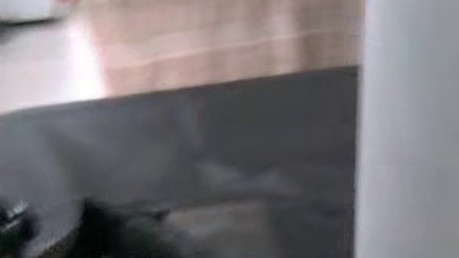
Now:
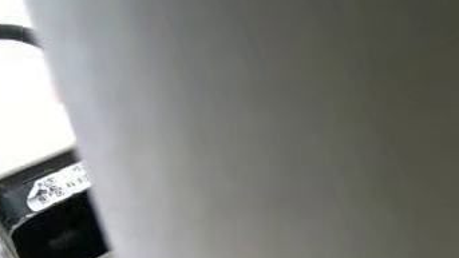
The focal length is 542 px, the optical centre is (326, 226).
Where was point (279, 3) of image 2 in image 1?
out of view
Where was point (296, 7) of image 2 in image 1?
out of view
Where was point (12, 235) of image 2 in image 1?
out of view
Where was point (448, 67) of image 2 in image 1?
out of view
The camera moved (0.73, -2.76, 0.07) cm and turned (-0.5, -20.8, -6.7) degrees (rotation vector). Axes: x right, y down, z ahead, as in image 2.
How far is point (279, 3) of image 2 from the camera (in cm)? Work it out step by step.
Match in image 1: out of view, so can't triangulate
Depth ~ 4.1 cm
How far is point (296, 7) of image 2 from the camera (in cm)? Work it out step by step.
Match in image 1: out of view, so can't triangulate
Depth ~ 4.1 cm
